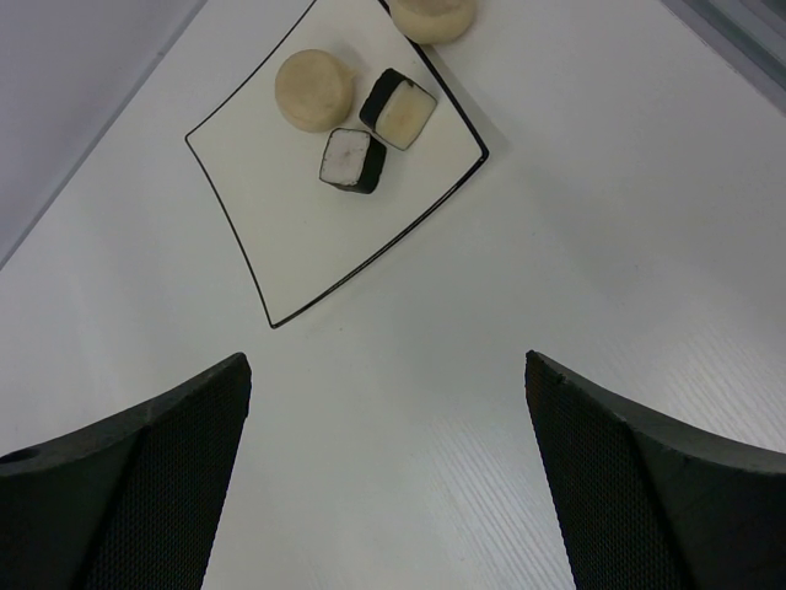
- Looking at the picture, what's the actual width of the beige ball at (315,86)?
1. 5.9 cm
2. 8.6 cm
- 1
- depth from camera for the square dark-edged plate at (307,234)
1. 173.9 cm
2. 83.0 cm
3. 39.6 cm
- 3
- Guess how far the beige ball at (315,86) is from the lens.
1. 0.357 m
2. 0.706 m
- 1
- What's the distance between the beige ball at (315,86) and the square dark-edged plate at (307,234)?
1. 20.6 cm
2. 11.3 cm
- 2
